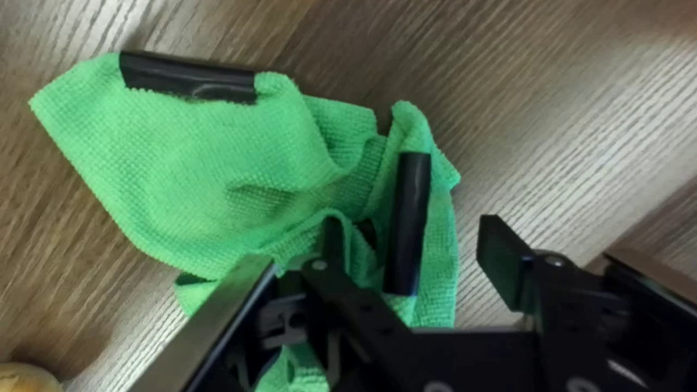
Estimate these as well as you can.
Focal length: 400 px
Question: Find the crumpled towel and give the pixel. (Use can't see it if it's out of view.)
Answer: x=190, y=146

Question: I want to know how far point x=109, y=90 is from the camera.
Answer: Around 5.8 in.

